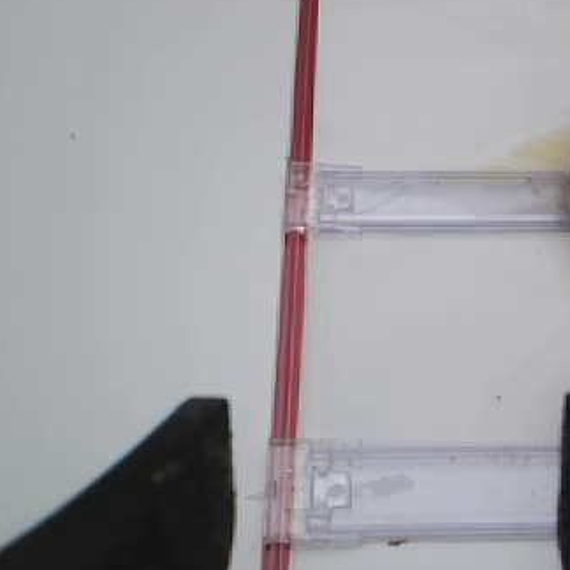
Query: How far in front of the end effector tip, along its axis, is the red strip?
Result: Around 255 mm
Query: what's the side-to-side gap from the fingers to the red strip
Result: Left: 43 mm
